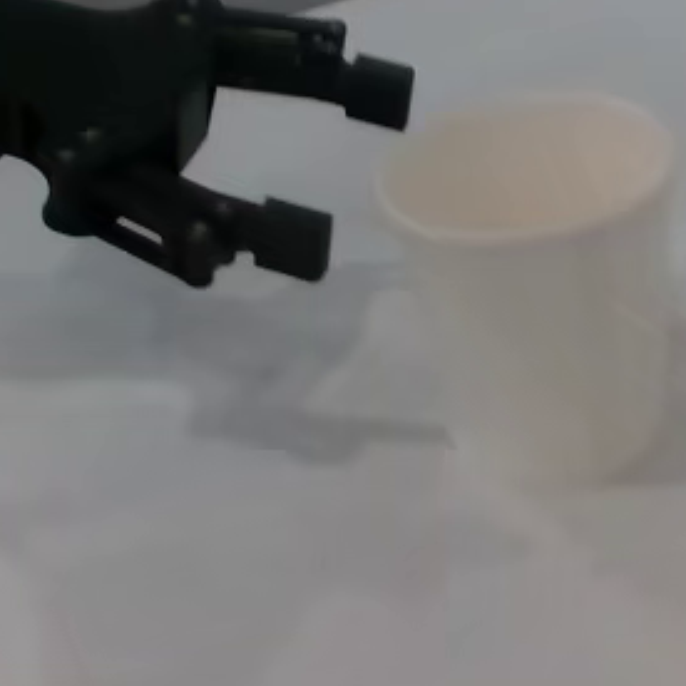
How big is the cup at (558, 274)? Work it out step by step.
True size ≈ 9.9 cm
Endpoints: (504, 103), (620, 468)
Size in pixels = √((620 − 504)² + (468 − 103)²) = 383 px
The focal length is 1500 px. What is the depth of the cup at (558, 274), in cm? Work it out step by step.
Distance = focal length × true size ÷ size in pixels = 1500 × 9.9 ÷ 383 = 38.8 cm
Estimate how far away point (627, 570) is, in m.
0.36
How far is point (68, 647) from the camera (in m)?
0.37
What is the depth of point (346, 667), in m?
0.35
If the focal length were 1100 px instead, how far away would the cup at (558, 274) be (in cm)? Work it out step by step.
Distance = focal length × true size ÷ size in pixels = 1100 × 9.9 ÷ 383 = 28.4 cm
